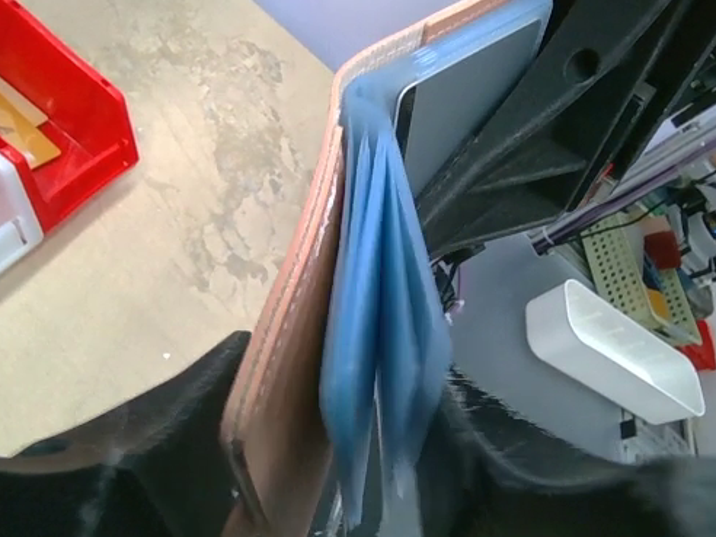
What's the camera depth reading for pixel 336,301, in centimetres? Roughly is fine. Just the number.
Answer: 10
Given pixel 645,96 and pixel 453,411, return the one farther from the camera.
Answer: pixel 645,96
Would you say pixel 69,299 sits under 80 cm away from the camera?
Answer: yes
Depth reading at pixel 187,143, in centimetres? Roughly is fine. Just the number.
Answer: 60
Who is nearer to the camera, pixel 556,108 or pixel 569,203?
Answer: pixel 556,108
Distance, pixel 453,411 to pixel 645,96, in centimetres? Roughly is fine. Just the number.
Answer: 13
